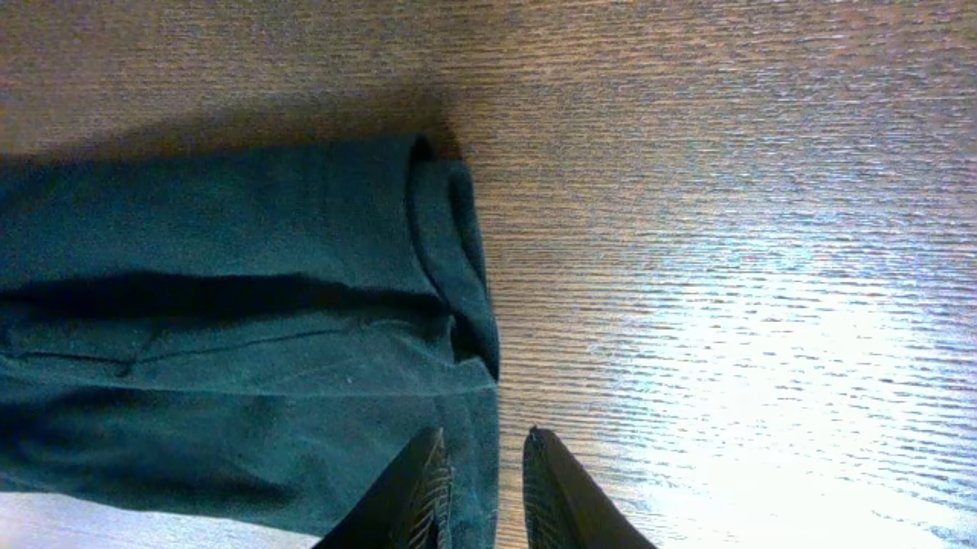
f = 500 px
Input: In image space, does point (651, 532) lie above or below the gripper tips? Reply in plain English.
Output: Point (651, 532) appears below the gripper tips in the photo.
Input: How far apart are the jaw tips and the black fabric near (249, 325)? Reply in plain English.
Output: Measured at the fingertips, my distance to the black fabric near (249, 325) is 9.0 centimeters.
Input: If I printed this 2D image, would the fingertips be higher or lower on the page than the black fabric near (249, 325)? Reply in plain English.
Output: The fingertips are lower in the 2D image.
